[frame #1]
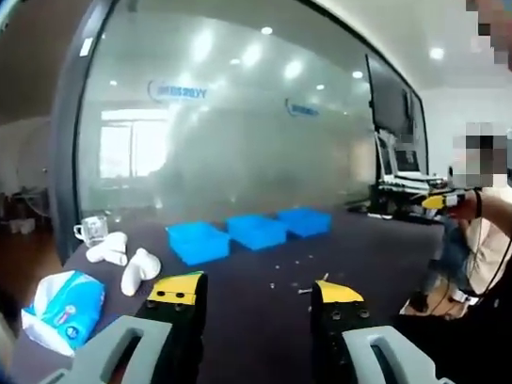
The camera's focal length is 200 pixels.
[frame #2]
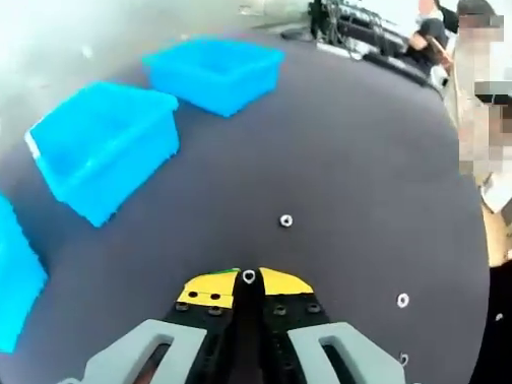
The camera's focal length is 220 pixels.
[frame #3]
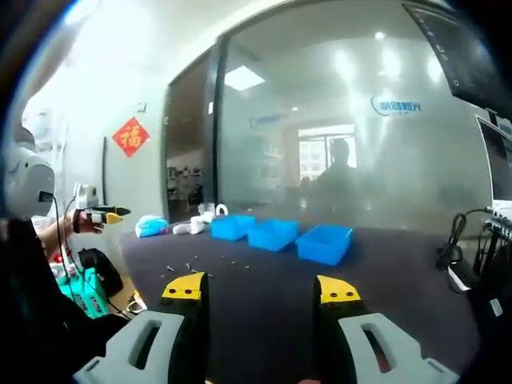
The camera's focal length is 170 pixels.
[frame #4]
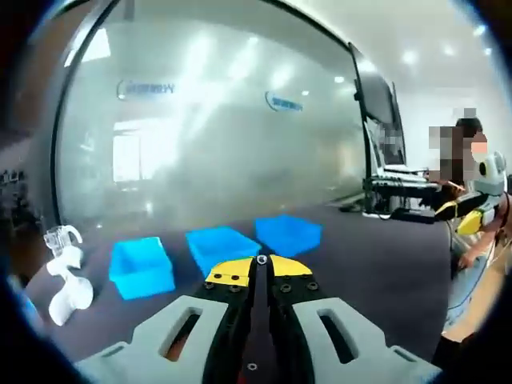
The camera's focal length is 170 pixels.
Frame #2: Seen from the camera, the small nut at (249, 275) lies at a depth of 5.0 inches.
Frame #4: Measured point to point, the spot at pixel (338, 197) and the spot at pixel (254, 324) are 40.6 inches apart.
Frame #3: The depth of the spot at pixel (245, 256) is 17.6 inches.
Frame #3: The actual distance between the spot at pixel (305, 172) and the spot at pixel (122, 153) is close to 68.3 inches.
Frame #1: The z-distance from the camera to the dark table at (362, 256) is 16.5 inches.
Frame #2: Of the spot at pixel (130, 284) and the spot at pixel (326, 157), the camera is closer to the spot at pixel (130, 284).
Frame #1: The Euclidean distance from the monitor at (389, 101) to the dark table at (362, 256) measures 34.8 inches.
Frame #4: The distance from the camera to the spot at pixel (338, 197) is 41.2 inches.
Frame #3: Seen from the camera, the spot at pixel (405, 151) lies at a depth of 19.4 inches.
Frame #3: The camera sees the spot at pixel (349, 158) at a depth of 25.1 inches.
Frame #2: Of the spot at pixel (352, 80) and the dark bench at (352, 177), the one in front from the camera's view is the dark bench at (352, 177).
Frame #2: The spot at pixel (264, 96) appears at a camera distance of 10.3 inches.
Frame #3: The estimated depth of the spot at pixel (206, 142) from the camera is 42.0 inches.
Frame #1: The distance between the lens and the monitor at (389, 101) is 32.1 inches.
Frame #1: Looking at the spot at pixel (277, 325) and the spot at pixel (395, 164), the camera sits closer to the spot at pixel (277, 325).
